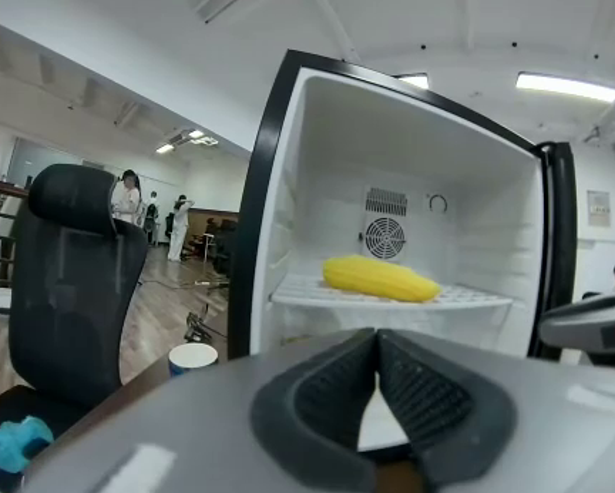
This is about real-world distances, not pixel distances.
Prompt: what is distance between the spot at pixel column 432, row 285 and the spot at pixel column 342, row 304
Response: about 12 centimeters

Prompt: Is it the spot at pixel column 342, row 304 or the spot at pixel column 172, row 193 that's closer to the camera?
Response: the spot at pixel column 342, row 304

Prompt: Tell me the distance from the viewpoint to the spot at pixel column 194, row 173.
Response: about 474 centimeters

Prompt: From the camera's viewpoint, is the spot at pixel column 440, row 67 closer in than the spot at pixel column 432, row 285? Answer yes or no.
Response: no

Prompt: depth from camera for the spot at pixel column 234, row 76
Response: about 255 centimeters

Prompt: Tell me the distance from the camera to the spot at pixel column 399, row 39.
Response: about 167 centimeters

